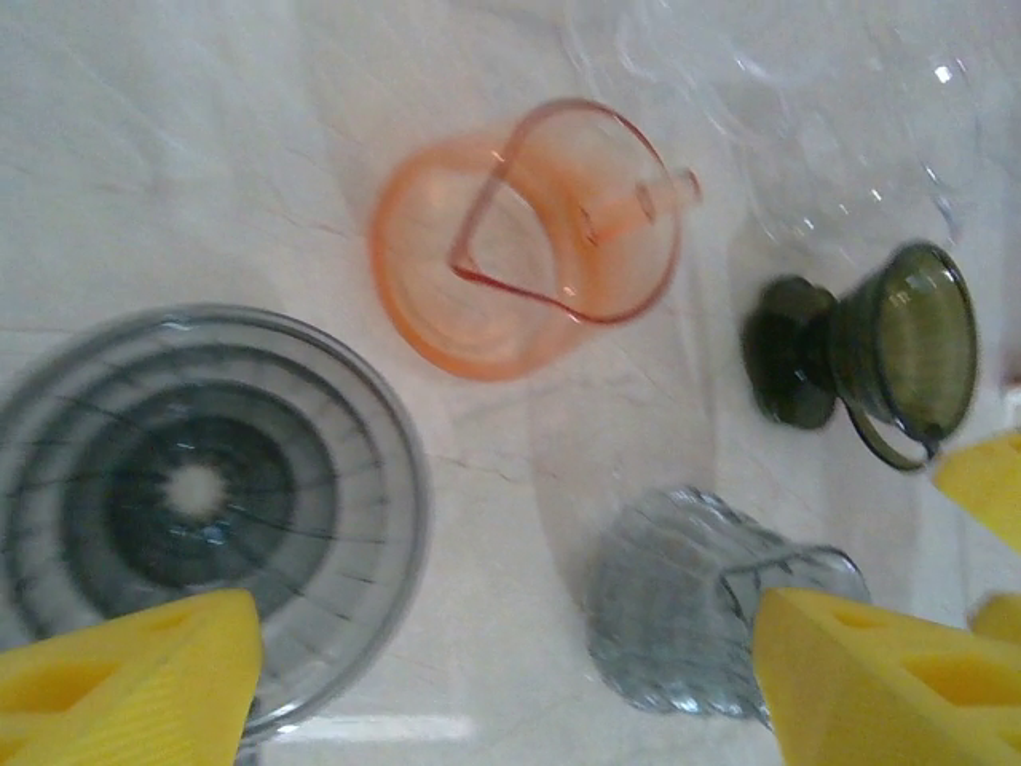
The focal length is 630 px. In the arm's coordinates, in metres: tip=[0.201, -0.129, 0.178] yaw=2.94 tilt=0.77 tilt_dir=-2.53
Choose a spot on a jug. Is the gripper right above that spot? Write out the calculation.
Jug: at (686, 567)
Spot straight below the gripper: (286, 525)
Error right in the picture ≈ 0.155 m
Error up in the picture ≈ -0.028 m
Picture right, in the arm's axes = (cos(yaw), sin(yaw)) = (cos(2.94), sin(2.94)) = (-0.980, 0.200)
Picture up, in the arm's axes = (-sin(yaw), cos(yaw)) = (-0.200, -0.980)
Move = error right × picture right + error up × picture up = 0.155 × (-0.980, 0.200) + (-0.028) × (-0.200, -0.980) = (-0.146, 0.058) m
New position = tip + move = (0.201, -0.129) + (-0.146, 0.058) = (0.055, -0.071) m
Length of the move = √((-0.146)² + 0.058²) = 0.157 m
Lined up (within 0.02 m)? 0.157 ≥ 0.02, so no
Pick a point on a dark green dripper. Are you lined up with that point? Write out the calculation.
Dark green dripper: at (800, 326)
Spot straight below the gripper: (286, 525)
Error right in the picture ≈ 0.296 m
Error up in the picture ≈ 0.089 m
Picture right, in the arm's axes = (cos(yaw), sin(yaw)) = (cos(2.94), sin(2.94)) = (-0.980, 0.200)
Picture up, in the arm's axes = (-sin(yaw), cos(yaw)) = (-0.200, -0.980)
Move = error right × picture right + error up × picture up = 0.296 × (-0.980, 0.200) + 0.089 × (-0.200, -0.980) = (-0.308, -0.028) m
New position = tip + move = (0.201, -0.129) + (-0.308, -0.028) = (-0.107, -0.157) m
Length of the move = √((-0.308)² + (-0.028)²) = 0.309 m
Lined up (within 0.02 m)? 0.309 ≥ 0.02, so no
